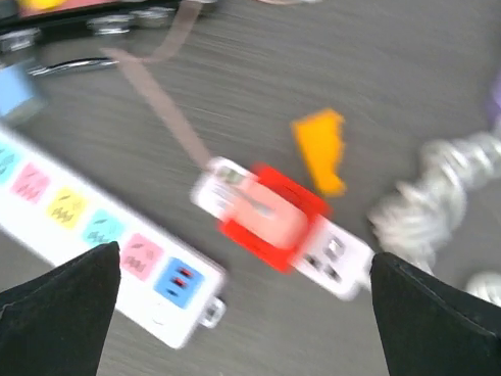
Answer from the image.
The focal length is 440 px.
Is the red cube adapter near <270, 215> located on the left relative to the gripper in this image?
nope
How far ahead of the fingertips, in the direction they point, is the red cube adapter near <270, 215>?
About 85 mm, forward only.
